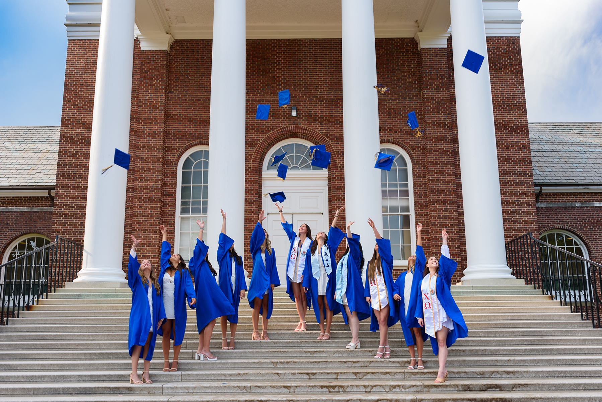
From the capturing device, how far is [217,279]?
28.2 ft

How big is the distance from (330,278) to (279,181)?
24.5ft

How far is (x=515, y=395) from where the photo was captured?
19.2 ft

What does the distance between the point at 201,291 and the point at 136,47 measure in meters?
11.0

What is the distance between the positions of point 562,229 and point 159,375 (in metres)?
14.2

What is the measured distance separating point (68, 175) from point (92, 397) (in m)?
9.96

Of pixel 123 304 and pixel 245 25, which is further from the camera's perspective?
pixel 245 25

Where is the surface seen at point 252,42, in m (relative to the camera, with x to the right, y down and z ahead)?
(-1.50, -4.89, 15.55)

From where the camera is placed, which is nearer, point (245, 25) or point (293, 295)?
point (293, 295)

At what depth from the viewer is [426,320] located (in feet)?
21.0

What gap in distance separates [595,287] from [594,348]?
149 centimetres

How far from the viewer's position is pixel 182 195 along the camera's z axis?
49.2 feet

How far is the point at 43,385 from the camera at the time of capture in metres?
6.30

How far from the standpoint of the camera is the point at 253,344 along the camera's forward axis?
297 inches

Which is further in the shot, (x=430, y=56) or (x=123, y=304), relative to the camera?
(x=430, y=56)

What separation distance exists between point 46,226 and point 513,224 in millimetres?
14566

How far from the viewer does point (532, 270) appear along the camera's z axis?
11.1m

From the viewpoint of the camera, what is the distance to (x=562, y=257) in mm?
15930

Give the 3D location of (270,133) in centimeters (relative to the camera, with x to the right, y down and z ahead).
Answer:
(-92, -202, 1510)

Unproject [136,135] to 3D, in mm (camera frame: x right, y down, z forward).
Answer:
(-4899, -1942, 15070)

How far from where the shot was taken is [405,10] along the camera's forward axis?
1473 centimetres
